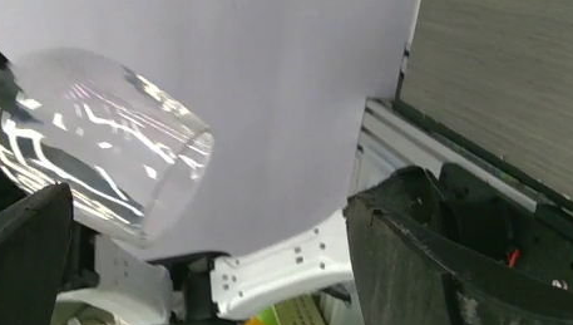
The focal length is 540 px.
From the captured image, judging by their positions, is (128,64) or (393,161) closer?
(128,64)

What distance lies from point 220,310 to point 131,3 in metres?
0.39

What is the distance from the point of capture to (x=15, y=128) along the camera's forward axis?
204 mm

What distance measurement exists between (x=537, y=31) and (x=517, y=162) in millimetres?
119

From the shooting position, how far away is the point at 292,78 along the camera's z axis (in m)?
0.76

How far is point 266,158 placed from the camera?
797 millimetres

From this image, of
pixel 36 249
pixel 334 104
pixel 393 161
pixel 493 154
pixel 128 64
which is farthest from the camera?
pixel 334 104

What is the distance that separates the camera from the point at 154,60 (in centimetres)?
69.1

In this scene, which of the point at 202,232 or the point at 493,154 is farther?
the point at 202,232

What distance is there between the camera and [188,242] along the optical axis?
0.81 metres

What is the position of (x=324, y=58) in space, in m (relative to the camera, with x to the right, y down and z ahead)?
(0.050, -0.146, 0.765)

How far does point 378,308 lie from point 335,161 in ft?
2.33

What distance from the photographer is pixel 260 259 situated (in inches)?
21.67

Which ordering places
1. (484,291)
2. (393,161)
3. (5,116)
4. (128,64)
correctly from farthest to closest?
(393,161) > (128,64) > (5,116) > (484,291)

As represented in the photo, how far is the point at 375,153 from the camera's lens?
0.78 meters

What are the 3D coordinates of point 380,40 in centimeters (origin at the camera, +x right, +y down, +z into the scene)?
(12.9, -17.2, 77.9)

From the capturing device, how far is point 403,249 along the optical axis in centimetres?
10.9

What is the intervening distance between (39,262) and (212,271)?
0.49 m

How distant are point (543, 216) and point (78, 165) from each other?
42.0 centimetres

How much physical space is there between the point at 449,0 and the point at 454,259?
1.918 ft

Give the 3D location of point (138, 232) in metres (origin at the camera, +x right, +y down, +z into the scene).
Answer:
(-0.060, 0.028, 0.213)

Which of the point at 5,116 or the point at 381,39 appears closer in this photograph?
the point at 5,116

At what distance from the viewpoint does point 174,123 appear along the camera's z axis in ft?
0.68
